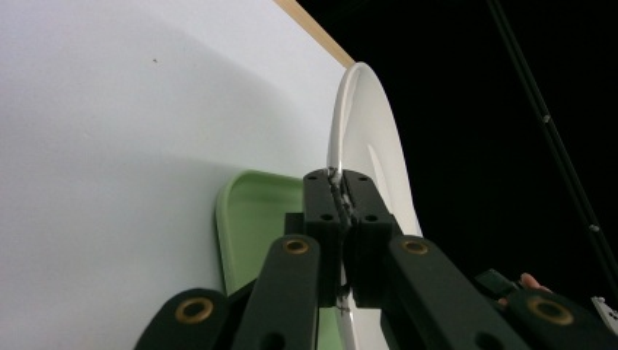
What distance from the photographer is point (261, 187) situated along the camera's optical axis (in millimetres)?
242

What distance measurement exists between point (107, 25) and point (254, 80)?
0.417 ft

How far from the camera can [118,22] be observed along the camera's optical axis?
178 mm

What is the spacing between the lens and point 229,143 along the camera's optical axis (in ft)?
0.755

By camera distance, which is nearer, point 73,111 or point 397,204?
point 73,111

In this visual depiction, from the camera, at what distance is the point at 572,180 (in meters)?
0.988

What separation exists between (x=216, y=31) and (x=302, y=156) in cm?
13.5

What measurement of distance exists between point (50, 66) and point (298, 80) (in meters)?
0.252

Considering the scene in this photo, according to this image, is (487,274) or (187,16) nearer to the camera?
(187,16)

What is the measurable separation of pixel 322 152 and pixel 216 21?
17.3cm

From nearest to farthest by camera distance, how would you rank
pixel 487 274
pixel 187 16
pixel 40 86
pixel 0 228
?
1. pixel 0 228
2. pixel 40 86
3. pixel 187 16
4. pixel 487 274

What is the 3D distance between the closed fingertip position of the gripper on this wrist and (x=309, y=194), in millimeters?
15

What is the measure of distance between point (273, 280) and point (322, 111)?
13.92 inches

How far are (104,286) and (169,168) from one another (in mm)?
69

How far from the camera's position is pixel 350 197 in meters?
0.101

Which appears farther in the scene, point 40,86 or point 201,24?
point 201,24

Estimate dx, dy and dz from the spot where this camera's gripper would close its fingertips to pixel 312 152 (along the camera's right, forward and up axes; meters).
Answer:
(-0.006, 0.229, 0.032)

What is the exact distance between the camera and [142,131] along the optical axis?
0.562 feet

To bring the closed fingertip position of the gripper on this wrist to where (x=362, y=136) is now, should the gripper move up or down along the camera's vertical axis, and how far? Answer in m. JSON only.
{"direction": "up", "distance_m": 0.036}

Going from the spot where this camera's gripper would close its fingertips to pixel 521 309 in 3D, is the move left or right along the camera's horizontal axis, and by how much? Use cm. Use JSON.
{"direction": "right", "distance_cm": 2.7}

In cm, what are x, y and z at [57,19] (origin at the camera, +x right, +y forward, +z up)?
(-12.0, 15.0, 7.4)

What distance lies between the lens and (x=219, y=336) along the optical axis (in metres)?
0.050

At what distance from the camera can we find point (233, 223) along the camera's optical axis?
0.209 metres

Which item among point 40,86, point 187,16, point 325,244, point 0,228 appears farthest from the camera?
point 187,16

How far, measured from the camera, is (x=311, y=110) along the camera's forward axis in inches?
14.51

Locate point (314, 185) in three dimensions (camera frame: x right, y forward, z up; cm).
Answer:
(0.2, 11.5, -0.4)

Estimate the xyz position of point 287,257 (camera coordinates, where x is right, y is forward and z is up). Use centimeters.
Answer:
(-0.5, 7.0, -1.8)
